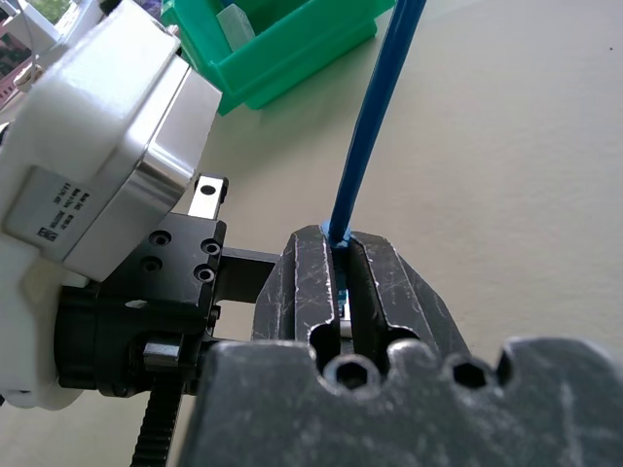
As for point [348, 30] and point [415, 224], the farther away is point [348, 30].
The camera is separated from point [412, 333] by 63 millimeters.
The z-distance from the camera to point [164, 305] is 102 millimeters.
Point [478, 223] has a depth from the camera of 165 millimeters.
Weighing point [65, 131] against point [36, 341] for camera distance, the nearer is point [65, 131].
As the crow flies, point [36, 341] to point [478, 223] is 160 millimeters.
